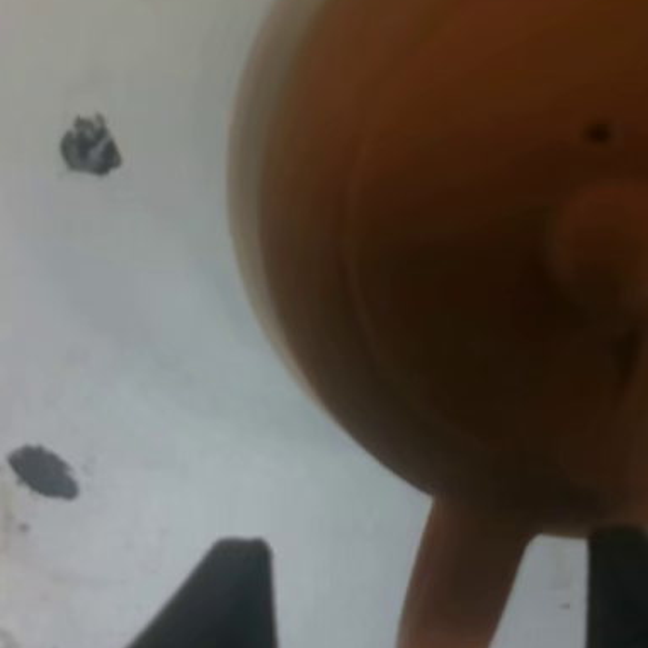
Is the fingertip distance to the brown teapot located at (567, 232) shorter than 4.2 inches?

Yes

